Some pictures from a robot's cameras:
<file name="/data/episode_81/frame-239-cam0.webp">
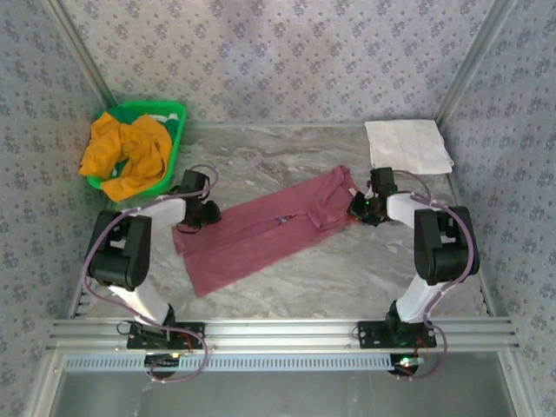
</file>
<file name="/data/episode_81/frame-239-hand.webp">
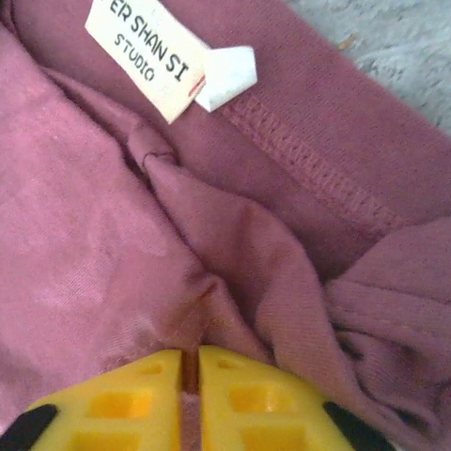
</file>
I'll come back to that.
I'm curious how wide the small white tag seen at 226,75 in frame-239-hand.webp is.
The breadth of the small white tag seen at 226,75 in frame-239-hand.webp is about 1.1 cm.
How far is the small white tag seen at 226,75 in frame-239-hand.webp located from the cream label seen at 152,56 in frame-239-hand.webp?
The direct distance between the small white tag seen at 226,75 in frame-239-hand.webp and the cream label seen at 152,56 in frame-239-hand.webp works out to 2.2 cm.
